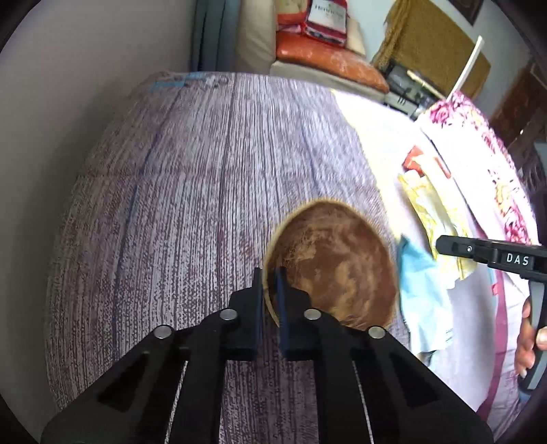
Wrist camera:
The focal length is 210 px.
What depth does the camera see the wooden bowl at pixel <335, 263> at? No need to be exact.
Answer: Roughly 15 cm
what's the real distance point <360, 311> to the wooden bowl at pixel <335, 263>
No need to be exact.
Answer: Roughly 4 cm
What's the spatial distance between point <402, 97> and point <293, 270>? No need to be exact.
Answer: Roughly 163 cm
Point <360, 311> nearer to the lens than point <403, 170>?
Answer: Yes
How far would I have to move to get from point <162, 134> to point <318, 139> in a straight line? No need to be exact.
Answer: Roughly 18 cm
Who's closer to the camera, point <402, 97> or point <162, 134>?
Answer: Point <162, 134>
Of point <155, 61> and point <318, 139>, which one is farther from the camera?
Answer: Point <155, 61>
